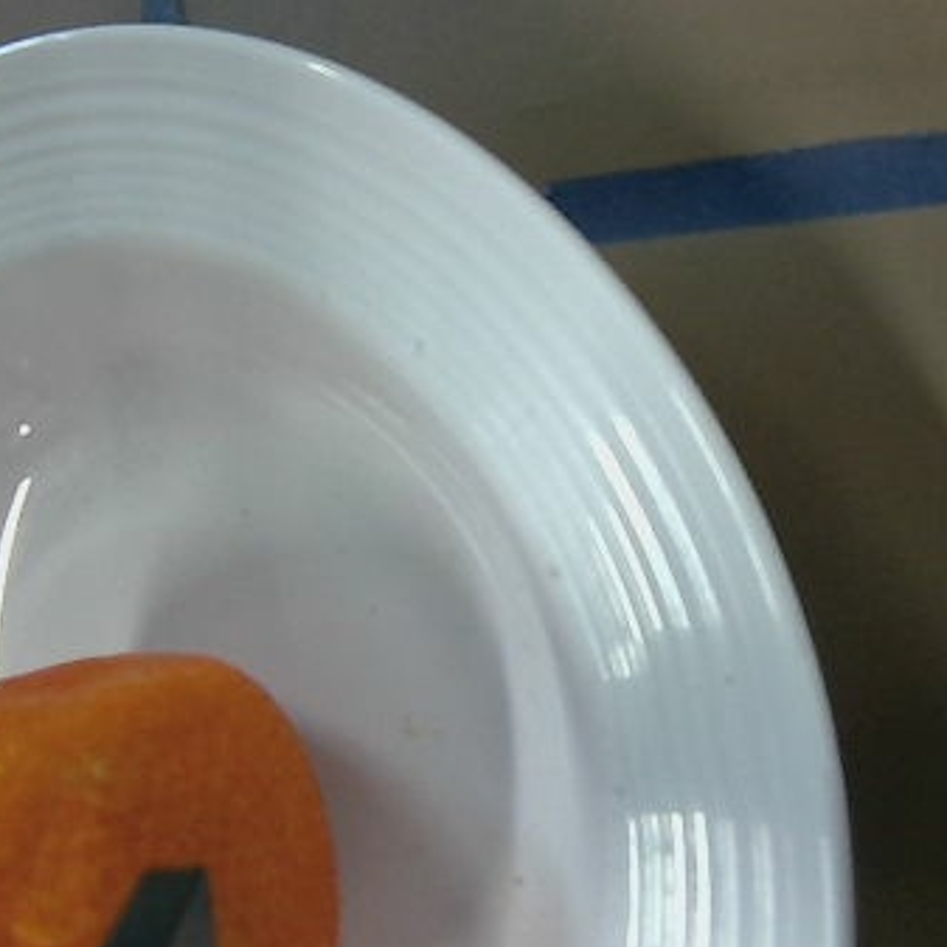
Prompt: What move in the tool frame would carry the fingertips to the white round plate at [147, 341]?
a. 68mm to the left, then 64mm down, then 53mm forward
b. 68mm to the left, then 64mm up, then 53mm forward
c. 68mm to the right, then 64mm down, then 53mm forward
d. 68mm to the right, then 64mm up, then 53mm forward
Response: b. 68mm to the left, then 64mm up, then 53mm forward

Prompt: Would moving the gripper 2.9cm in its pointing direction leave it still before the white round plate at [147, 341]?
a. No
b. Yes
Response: b. Yes

